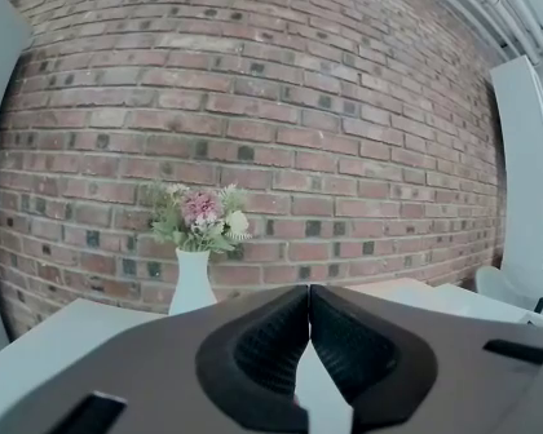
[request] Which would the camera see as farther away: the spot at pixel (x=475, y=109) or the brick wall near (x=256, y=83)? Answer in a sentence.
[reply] Of the spot at pixel (x=475, y=109) and the brick wall near (x=256, y=83), the one sitting further away is the spot at pixel (x=475, y=109).
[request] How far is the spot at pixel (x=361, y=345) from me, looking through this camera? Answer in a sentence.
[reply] From the lens, the spot at pixel (x=361, y=345) is about 6.2 cm away.
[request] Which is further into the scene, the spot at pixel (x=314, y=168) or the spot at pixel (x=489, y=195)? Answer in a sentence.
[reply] Comparing the spot at pixel (x=314, y=168) with the spot at pixel (x=489, y=195), the object at greater depth is the spot at pixel (x=489, y=195).
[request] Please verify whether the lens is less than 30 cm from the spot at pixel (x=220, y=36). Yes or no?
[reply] no
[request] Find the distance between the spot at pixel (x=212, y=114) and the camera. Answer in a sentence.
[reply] In camera coordinates, the spot at pixel (x=212, y=114) has a depth of 44.8 cm.
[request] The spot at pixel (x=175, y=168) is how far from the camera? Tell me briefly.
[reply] The spot at pixel (x=175, y=168) sits 44.9 cm from the camera.
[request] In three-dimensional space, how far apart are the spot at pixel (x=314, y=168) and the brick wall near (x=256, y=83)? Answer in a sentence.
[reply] Measured point to point, the spot at pixel (x=314, y=168) and the brick wall near (x=256, y=83) are 28.1 cm apart.
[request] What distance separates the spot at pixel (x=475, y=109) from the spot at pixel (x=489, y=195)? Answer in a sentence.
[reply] From the spot at pixel (x=475, y=109) to the spot at pixel (x=489, y=195) it is 50.4 cm.
